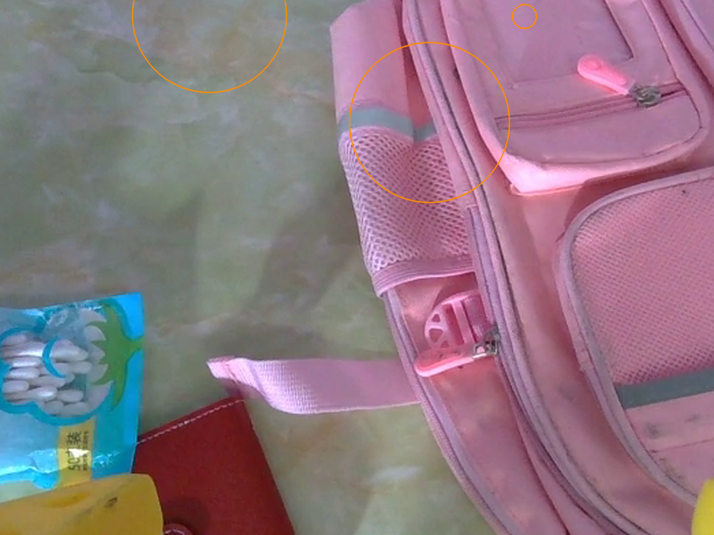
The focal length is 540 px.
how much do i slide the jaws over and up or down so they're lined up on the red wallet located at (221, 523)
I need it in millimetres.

90 to the left / 127 down

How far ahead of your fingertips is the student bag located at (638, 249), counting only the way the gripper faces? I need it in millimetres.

146

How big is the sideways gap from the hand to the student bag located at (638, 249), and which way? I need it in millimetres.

91 to the right

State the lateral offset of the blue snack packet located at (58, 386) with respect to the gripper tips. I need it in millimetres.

165 to the left

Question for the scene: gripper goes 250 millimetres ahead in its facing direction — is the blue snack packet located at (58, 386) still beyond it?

No

